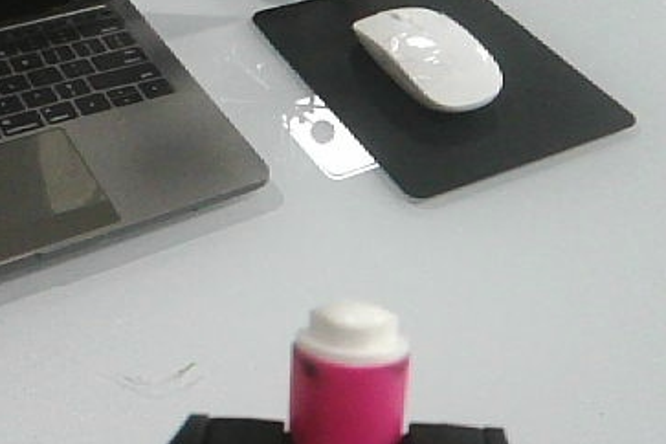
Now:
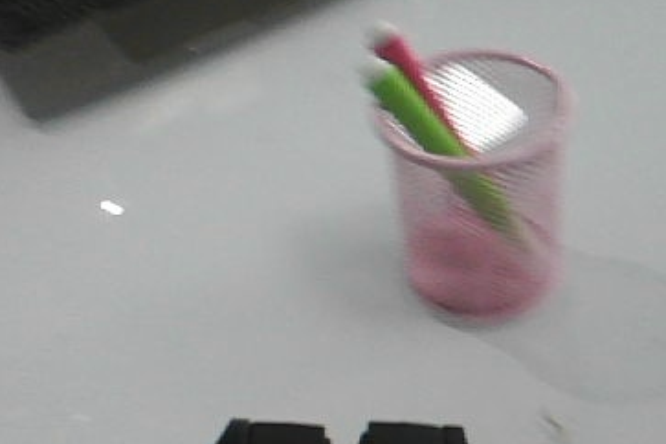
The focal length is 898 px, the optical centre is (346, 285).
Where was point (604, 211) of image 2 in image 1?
out of view
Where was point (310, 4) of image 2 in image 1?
[138, 230]
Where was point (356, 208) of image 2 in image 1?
out of view
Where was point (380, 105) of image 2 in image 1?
out of view
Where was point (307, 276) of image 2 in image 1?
out of view
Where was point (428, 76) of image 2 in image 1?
out of view
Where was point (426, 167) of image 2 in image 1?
out of view
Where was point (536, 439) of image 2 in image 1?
out of view
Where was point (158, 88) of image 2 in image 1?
out of view
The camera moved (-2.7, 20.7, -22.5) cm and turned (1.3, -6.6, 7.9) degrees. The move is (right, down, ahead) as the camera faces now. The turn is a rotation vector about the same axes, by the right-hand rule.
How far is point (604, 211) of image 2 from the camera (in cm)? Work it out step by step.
In image 1: out of view, so can't triangulate
Estimated depth ≈ 49.3 cm
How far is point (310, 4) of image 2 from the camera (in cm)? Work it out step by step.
In image 1: (138, 230)
Lens distortion: small
Without the rotation = (138, 230) rotated by (-1.3, 6.6, -7.9) degrees = (240, 273)
Parallax in y = 273 − 4 = 269 px
Pixels from centre = 273 − 285 = -12 px
Depth = (focal length × move down − pixels from centre × move ahead) / parallax = (898 × 20.7 − (-12) × (-22.5)) / 269 = (18588.6 − 270) / 269 = 18318.6 / 269 = 68.1 cm
